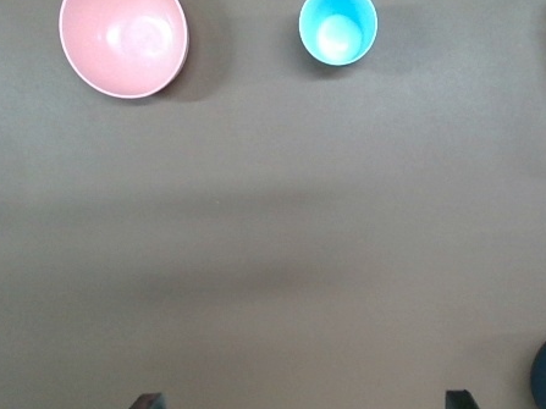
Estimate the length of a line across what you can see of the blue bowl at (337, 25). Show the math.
Actual size: about 8.2 cm
Edge pixels: (299, 24), (376, 24)
Size in the image = 376 - 299 = 77 px
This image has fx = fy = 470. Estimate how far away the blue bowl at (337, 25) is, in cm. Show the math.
Distance = focal length * actual size / size in the image = 470 * 8.2 / 77 = 50.1 cm
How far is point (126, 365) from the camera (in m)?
0.63
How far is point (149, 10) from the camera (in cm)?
53.5
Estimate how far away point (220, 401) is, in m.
0.64
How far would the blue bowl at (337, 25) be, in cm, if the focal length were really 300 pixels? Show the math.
Distance = focal length * actual size / size in the image = 300 * 8.2 / 77 = 31.9 cm
